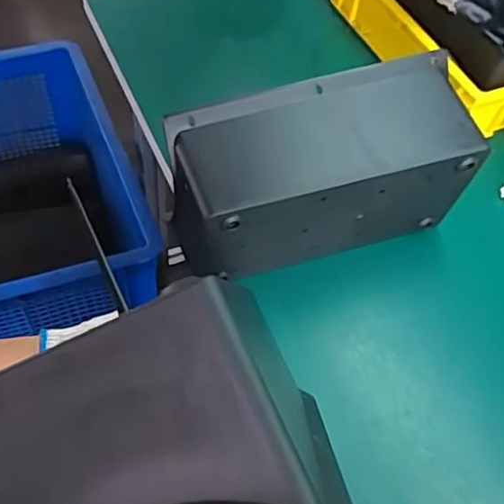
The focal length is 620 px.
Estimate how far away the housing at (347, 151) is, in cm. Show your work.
Opposite edges: (173, 222), (486, 140)
Actual span ~ 31.9 cm
Span in the image = sqrt((486 - 173)**2 + (222 - 140)**2) = 324 px
Distance = focal length * actual span / span in the image = 620 * 31.9 / 324 = 61.0 cm
